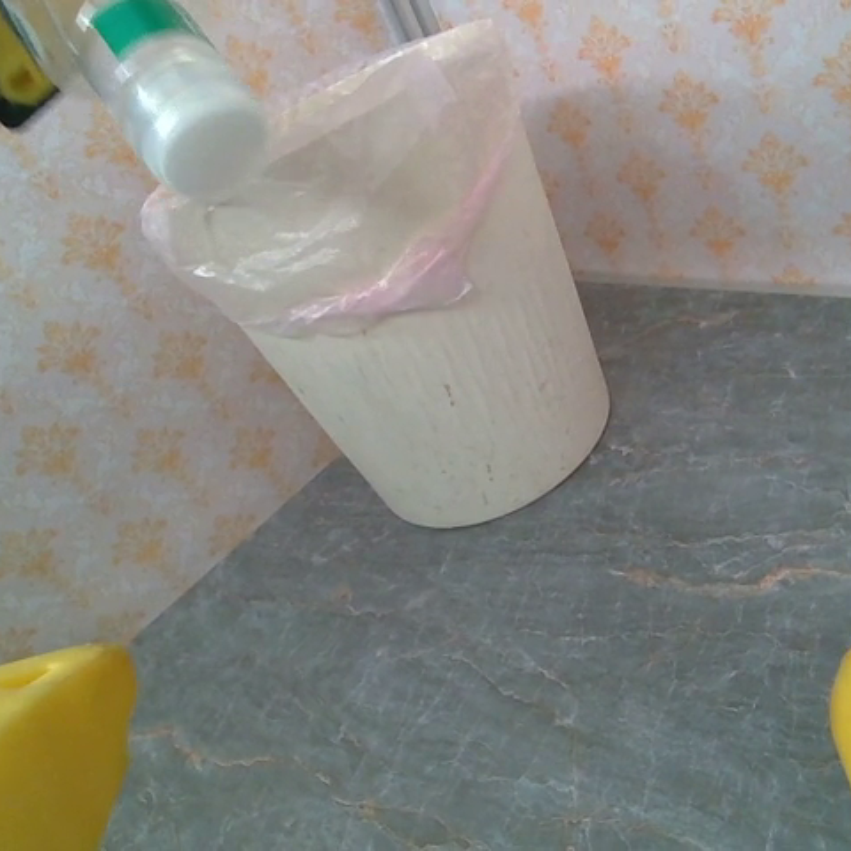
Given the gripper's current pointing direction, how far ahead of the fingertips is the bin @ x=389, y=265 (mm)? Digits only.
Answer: 321
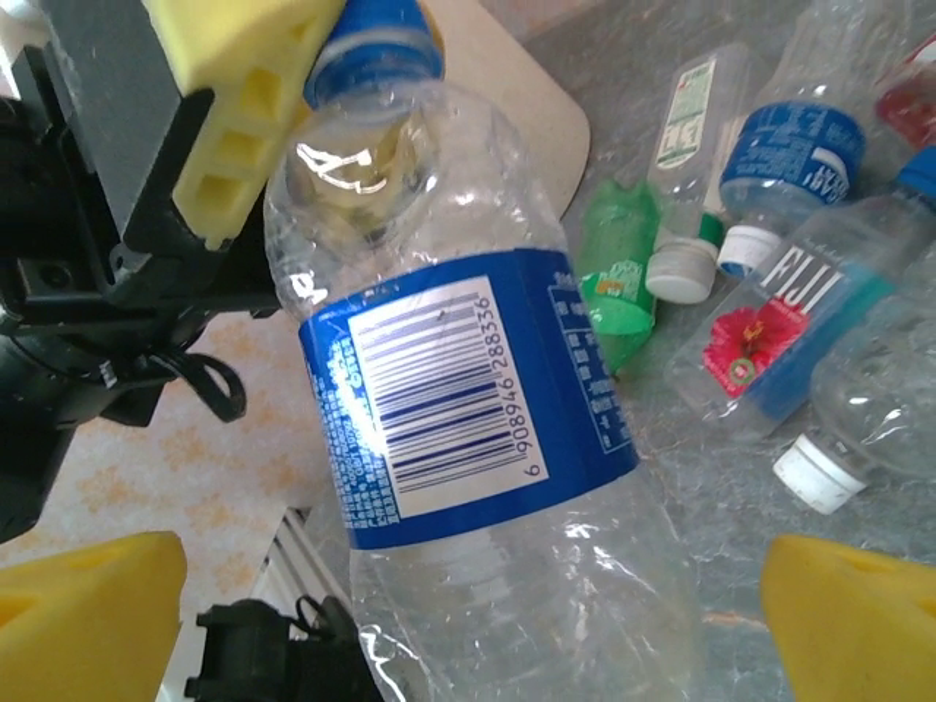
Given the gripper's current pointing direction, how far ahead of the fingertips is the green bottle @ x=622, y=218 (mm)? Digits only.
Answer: 319
